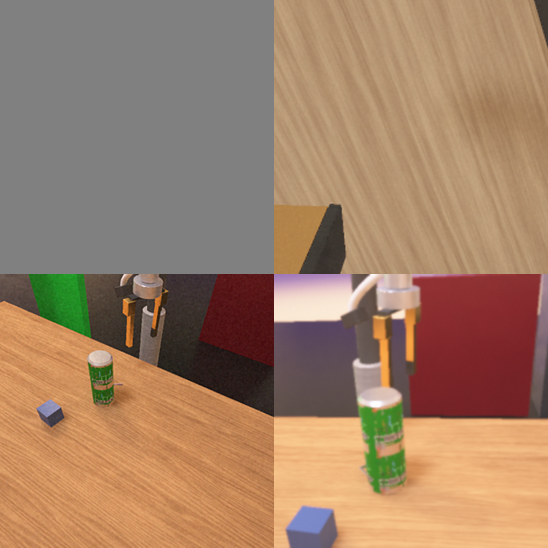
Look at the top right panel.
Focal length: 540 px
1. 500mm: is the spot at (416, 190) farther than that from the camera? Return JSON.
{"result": false}
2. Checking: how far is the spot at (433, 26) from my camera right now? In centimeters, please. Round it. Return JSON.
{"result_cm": 18}
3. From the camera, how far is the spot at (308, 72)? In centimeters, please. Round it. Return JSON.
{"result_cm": 19}
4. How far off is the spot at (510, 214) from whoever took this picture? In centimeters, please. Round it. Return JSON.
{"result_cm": 20}
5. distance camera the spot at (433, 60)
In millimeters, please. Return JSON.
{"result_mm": 180}
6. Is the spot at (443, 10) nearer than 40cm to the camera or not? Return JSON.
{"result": true}
